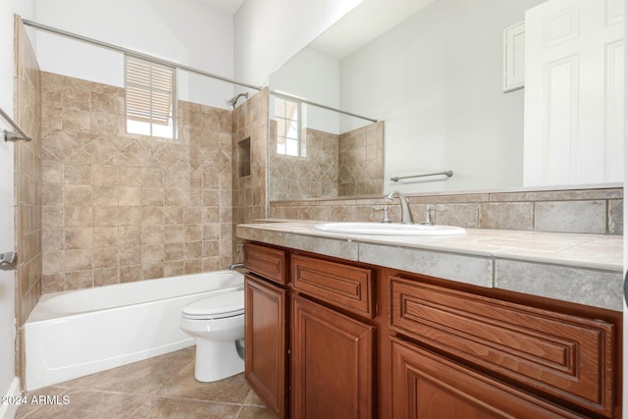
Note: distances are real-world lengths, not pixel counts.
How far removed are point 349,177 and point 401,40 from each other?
79 cm

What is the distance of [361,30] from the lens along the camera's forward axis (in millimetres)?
1702

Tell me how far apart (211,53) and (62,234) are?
2195mm

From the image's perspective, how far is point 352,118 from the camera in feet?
5.90

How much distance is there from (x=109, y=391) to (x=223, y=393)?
2.15 ft

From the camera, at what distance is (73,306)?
220cm

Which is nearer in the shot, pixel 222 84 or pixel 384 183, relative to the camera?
pixel 384 183

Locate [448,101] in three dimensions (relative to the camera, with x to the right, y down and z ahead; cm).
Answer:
(62, -49, 130)

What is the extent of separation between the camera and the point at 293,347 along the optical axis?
1104 millimetres

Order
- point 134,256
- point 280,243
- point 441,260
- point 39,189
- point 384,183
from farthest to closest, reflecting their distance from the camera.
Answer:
point 134,256, point 39,189, point 384,183, point 280,243, point 441,260

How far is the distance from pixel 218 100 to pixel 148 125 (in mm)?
732

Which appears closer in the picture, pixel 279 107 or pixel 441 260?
pixel 441 260

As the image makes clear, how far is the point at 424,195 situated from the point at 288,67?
5.19 feet

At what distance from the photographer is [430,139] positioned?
1384 mm

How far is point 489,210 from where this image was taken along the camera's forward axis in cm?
111

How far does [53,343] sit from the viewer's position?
5.60 feet

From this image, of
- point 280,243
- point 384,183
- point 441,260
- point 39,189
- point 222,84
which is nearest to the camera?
point 441,260

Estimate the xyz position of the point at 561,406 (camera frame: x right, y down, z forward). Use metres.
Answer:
(0.40, 0.32, 0.47)

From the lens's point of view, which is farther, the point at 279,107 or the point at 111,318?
the point at 279,107

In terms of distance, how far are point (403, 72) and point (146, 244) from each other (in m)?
2.54

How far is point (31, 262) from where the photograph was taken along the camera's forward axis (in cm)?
187

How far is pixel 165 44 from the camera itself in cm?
275

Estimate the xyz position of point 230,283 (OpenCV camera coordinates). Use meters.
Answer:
(-0.84, 0.74, 2.86)
